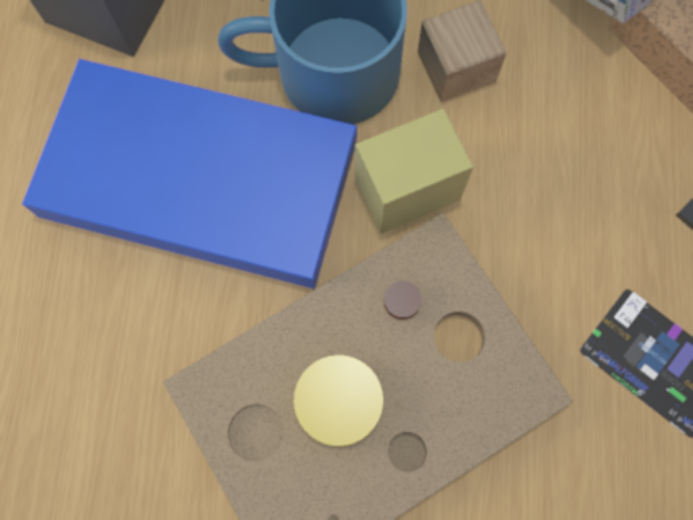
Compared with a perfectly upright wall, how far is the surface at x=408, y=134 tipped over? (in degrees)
90
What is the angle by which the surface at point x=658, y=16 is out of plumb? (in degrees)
89
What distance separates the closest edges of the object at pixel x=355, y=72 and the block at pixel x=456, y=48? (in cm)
1.4
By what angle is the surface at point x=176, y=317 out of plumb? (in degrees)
90
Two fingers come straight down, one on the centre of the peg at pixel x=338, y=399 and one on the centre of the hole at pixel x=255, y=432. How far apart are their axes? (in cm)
5.3
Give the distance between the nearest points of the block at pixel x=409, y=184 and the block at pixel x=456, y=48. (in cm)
3.3
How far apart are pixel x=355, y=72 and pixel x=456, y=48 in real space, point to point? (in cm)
8.0
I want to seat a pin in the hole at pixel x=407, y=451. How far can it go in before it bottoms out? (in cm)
1.2
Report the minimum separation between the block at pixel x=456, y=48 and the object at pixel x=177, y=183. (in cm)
6.5
